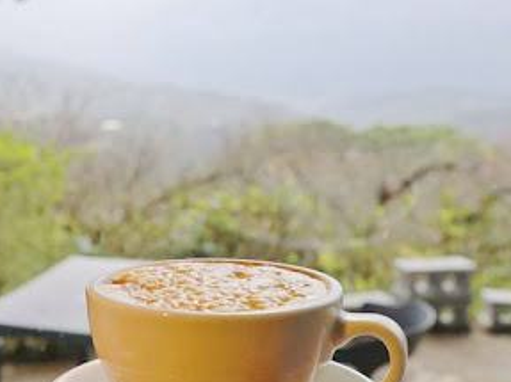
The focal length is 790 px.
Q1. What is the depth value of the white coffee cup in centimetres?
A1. 33.3 centimeters

